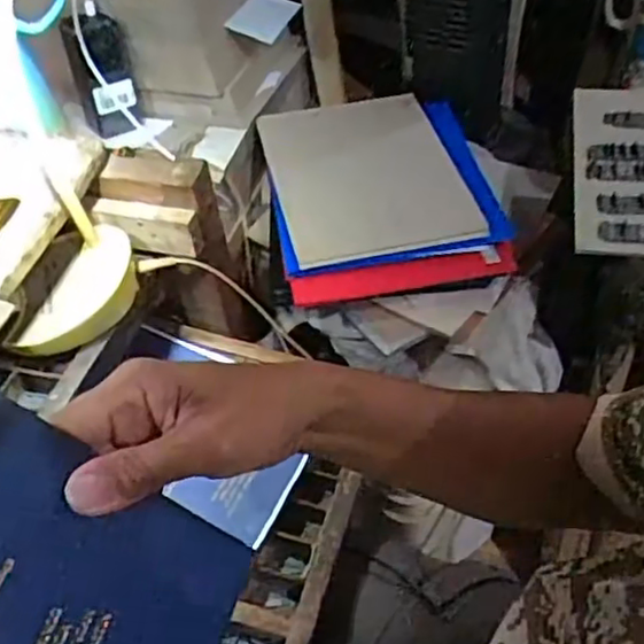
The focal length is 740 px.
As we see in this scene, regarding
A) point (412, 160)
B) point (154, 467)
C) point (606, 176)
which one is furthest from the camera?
point (412, 160)

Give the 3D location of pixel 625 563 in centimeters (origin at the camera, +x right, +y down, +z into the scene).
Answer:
(17.0, 13.5, 40.4)

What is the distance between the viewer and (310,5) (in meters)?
1.14

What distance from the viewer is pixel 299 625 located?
23.02 inches

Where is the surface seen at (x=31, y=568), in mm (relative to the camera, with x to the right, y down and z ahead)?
(-124, 105, 313)

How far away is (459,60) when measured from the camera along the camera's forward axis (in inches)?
48.04

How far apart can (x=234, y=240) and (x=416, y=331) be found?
0.913 feet

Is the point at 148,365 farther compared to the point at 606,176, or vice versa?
the point at 606,176

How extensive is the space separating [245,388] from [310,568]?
316mm

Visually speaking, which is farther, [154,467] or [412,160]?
[412,160]

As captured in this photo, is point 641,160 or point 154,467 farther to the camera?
point 641,160

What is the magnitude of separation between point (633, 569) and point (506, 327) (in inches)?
16.73

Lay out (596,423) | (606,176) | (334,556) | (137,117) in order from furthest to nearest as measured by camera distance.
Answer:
(137,117), (606,176), (334,556), (596,423)

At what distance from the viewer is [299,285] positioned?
77.4 cm

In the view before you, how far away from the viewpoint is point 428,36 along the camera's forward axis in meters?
1.18

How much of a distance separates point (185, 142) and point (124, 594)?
28.20 inches

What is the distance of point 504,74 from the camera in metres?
1.23

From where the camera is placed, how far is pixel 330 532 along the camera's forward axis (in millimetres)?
639

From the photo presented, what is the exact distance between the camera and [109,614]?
1.086 ft

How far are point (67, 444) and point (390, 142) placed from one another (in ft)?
1.97

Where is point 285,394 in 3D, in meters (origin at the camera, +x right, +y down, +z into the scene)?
(-0.018, 0.036, 0.367)

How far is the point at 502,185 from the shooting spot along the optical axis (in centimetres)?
90.4

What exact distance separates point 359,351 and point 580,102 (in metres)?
0.38
